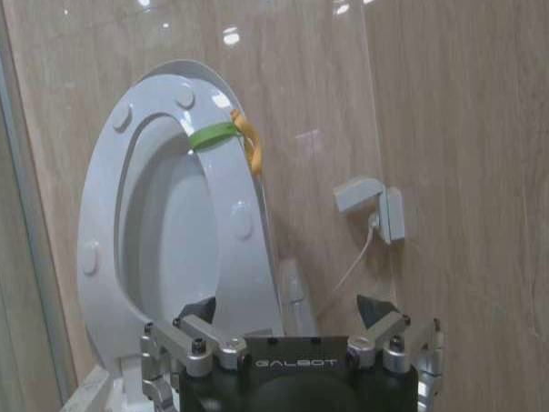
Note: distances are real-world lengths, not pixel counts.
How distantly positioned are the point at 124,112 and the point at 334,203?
584mm

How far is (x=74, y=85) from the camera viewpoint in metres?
0.940

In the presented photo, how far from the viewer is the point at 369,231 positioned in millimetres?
799

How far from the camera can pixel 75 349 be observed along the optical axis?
3.177 ft

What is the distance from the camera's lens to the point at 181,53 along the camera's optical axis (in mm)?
917

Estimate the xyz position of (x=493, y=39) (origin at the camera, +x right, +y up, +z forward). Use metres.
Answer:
(0.255, 0.145, 0.346)

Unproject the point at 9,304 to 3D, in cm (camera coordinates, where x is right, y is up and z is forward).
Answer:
(-79.3, -22.1, 87.8)

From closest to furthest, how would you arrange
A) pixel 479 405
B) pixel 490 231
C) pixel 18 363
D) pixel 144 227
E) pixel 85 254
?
pixel 490 231, pixel 479 405, pixel 85 254, pixel 144 227, pixel 18 363

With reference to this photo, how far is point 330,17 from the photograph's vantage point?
34.93 inches

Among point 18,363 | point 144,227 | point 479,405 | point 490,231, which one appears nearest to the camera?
point 490,231

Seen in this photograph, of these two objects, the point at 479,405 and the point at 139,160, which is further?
the point at 139,160

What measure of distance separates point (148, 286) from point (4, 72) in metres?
0.765

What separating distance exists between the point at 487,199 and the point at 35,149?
47.65 inches

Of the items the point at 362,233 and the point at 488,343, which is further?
the point at 362,233

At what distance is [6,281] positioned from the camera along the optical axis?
2.891 feet

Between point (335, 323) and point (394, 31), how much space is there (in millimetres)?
612

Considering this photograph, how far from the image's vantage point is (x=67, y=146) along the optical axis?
0.950 m

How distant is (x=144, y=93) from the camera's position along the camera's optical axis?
0.570 m

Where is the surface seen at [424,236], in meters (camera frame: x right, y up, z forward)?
(0.317, -0.047, 0.627)

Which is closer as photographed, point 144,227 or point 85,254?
point 85,254

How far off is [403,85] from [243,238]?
431 millimetres

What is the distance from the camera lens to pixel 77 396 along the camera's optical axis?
1.993 ft

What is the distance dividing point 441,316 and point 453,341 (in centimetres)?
4.3
